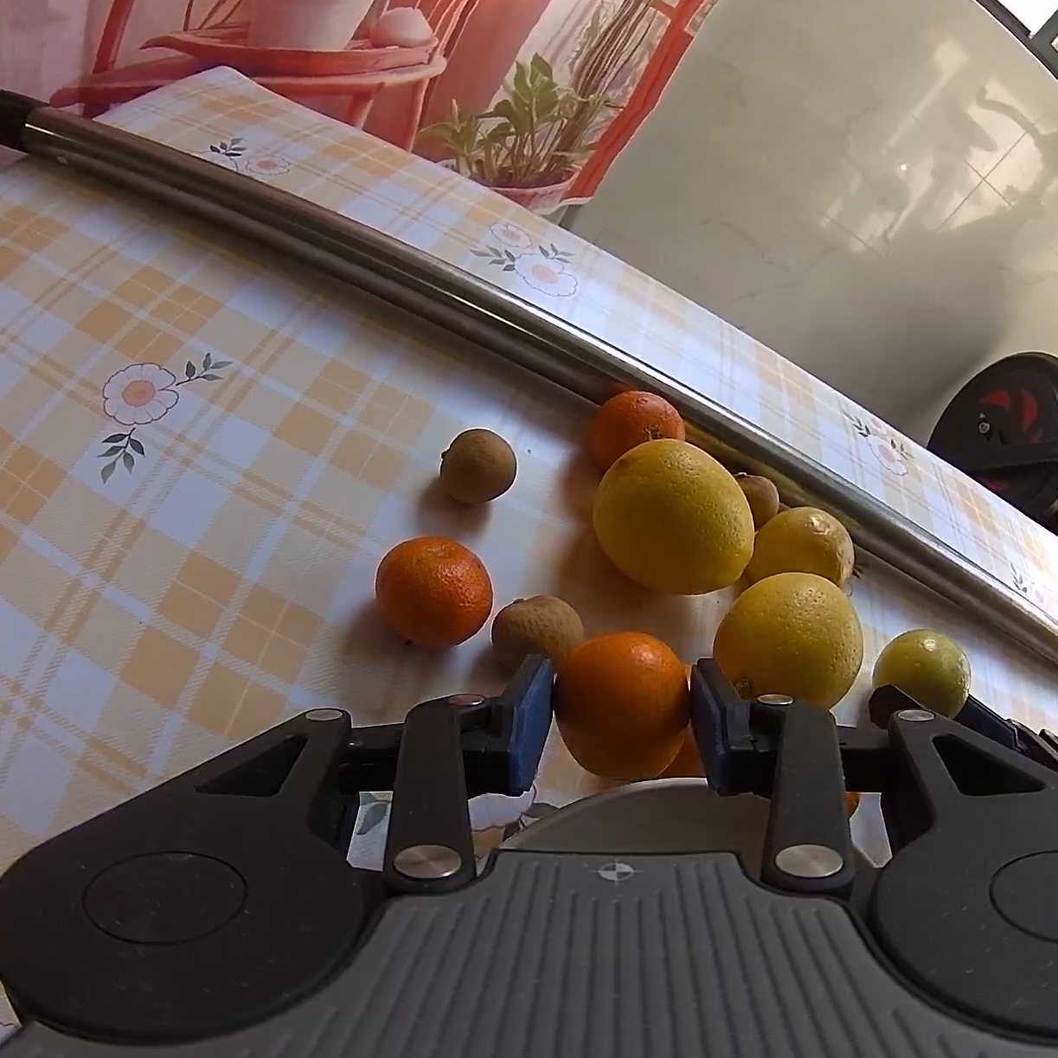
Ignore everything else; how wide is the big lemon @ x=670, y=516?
0.061 m.
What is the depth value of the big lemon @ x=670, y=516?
0.222 m.
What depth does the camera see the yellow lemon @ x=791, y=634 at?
0.212 m.
